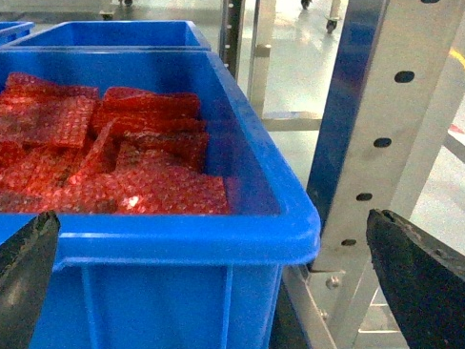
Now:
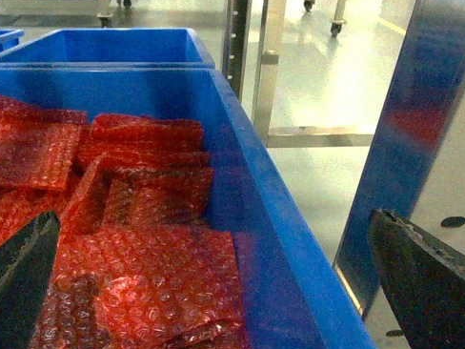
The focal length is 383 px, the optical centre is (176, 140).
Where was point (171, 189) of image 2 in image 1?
[173, 151]
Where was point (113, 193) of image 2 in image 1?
[123, 151]
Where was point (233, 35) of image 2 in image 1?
[229, 26]
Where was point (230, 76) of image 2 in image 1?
[226, 64]
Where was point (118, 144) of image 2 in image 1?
[126, 113]
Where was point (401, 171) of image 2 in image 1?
[345, 105]
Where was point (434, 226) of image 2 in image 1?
[369, 146]
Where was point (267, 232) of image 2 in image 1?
[245, 150]
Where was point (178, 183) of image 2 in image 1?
[179, 146]
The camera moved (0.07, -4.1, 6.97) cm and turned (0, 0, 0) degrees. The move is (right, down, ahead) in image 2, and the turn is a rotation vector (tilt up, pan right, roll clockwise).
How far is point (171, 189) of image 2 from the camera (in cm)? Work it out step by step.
Same point in image 1: (173, 151)
Lens distortion: small
With the camera's turn undone = (173, 151) rotated by (0, 0, 0) degrees = (173, 151)
Disparity in y = 151 - 189 = -38 px
Pixels from centre = 151 - 140 = 11 px
Depth = (focal length × move down - pixels from centre × move ahead) / disparity = (383 × (-4.1) - 11 × 6.97) / (-38) = (-1570.3 - 76.67) / (-38) = -1646.97 / (-38) = 43.3 cm
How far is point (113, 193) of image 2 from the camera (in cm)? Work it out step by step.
Same point in image 1: (123, 151)
Lens distortion: small
With the camera's turn undone = (123, 151) rotated by (0, 0, 0) degrees = (123, 151)
Disparity in y = 151 - 193 = -42 px
Pixels from centre = 151 - 140 = 11 px
Depth = (focal length × move down - pixels from centre × move ahead) / disparity = (383 × (-4.1) - 11 × 6.97) / (-42) = (-1570.3 - 76.67) / (-42) = -1646.97 / (-42) = 39.2 cm
